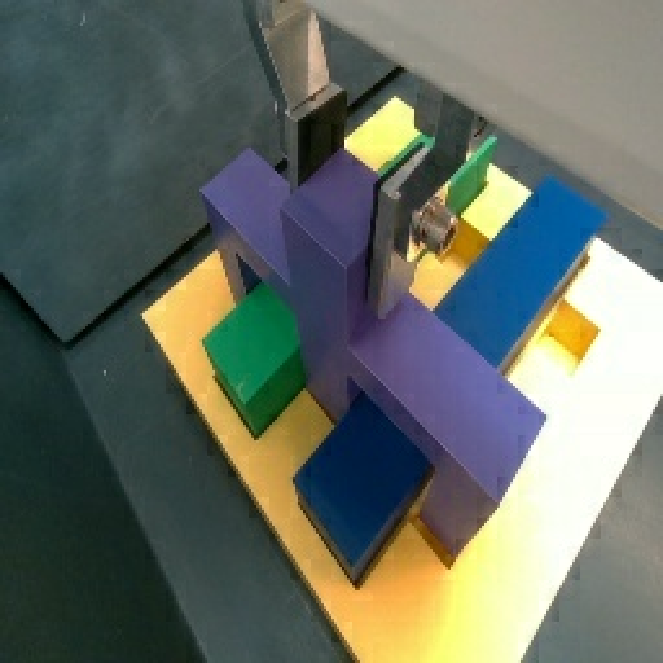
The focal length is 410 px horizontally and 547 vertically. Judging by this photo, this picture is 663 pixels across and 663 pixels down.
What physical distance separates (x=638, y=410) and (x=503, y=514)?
84mm

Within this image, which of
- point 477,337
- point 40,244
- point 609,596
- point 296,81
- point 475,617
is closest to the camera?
point 296,81

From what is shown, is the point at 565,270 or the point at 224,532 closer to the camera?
the point at 565,270

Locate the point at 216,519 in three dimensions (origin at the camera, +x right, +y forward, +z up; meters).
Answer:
(-0.064, 0.242, -0.083)

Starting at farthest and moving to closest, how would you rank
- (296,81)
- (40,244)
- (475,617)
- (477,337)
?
1. (40,244)
2. (477,337)
3. (475,617)
4. (296,81)

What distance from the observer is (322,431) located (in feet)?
0.679

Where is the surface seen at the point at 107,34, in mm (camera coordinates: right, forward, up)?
(-161, 299, 168)

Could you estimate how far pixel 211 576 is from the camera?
22.9 centimetres

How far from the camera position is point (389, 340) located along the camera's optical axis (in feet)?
0.491

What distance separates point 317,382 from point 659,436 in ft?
0.717

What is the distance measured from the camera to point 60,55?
287mm

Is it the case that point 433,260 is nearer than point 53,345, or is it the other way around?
point 433,260

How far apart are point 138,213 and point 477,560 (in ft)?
0.963

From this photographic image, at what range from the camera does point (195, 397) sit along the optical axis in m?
0.220

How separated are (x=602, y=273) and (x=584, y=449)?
0.090m

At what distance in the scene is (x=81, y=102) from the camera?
0.966 ft

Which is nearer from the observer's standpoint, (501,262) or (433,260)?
(501,262)

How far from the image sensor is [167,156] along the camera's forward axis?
1.062 ft

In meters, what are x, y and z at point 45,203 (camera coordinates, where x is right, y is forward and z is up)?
(-0.199, 0.288, 0.071)

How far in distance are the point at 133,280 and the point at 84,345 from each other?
0.168 ft

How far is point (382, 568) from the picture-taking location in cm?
17.7

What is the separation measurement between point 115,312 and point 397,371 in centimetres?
25.8

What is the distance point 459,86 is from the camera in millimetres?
67
